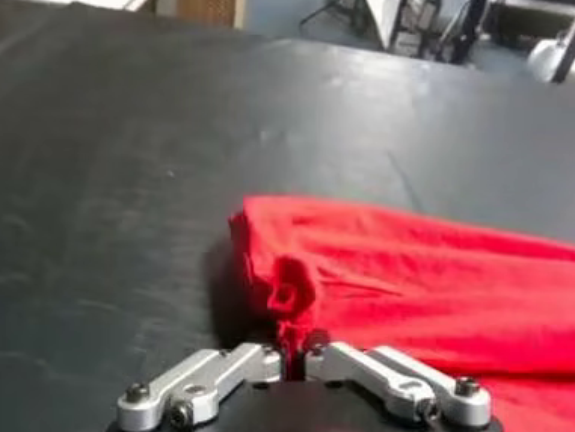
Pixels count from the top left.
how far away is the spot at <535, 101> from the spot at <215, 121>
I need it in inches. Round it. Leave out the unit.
14
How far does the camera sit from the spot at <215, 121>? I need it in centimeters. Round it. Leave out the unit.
38
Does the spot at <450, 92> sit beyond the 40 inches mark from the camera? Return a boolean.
false
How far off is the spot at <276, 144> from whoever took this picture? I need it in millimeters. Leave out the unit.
366
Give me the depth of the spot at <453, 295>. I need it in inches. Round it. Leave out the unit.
10
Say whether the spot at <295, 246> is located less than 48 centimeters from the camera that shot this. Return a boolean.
true
